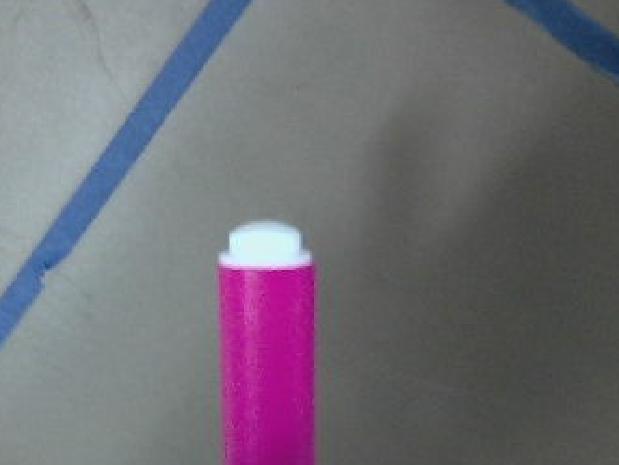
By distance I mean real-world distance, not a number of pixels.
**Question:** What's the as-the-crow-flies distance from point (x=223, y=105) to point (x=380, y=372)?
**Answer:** 9.9 cm

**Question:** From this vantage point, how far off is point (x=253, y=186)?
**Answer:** 26.8 cm

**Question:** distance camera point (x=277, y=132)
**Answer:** 26.3 cm

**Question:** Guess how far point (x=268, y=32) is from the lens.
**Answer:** 25.5 cm

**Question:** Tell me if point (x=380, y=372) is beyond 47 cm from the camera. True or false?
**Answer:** false

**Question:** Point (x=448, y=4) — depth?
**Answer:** 25.1 cm

